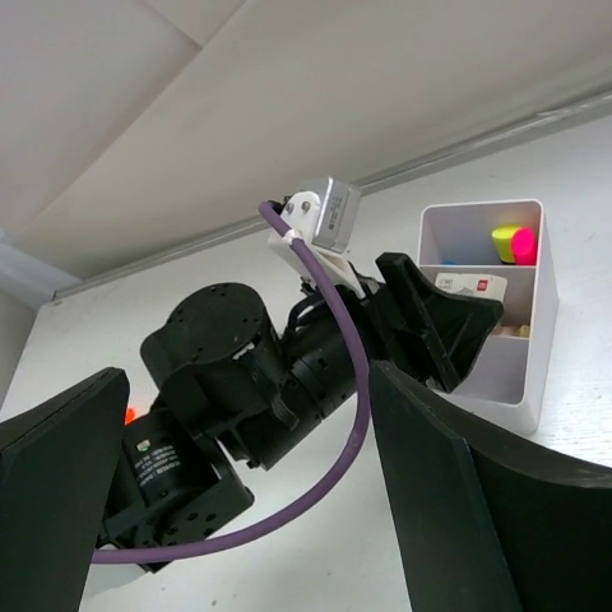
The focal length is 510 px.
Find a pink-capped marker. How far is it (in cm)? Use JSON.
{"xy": [524, 241], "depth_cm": 39.3}
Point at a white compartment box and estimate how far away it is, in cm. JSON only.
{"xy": [501, 389], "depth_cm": 45.3}
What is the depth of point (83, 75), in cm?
61.4
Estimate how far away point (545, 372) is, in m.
0.432
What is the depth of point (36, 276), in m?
1.057
